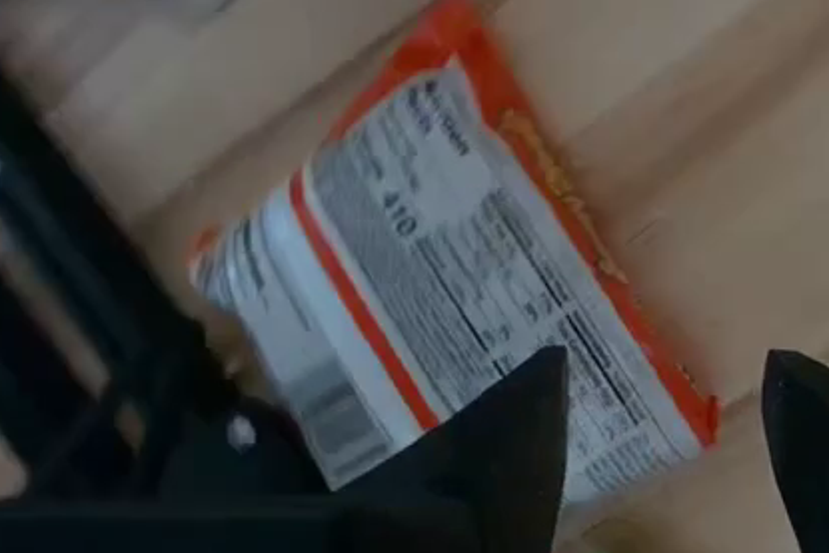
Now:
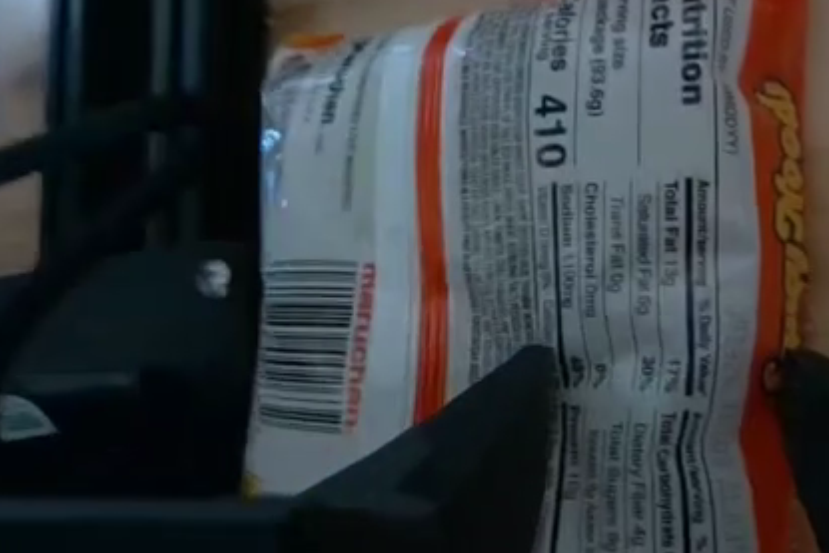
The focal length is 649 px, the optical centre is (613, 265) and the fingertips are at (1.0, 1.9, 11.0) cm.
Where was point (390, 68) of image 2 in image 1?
[277, 228]
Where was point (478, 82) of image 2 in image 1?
[340, 207]
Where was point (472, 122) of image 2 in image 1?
[350, 232]
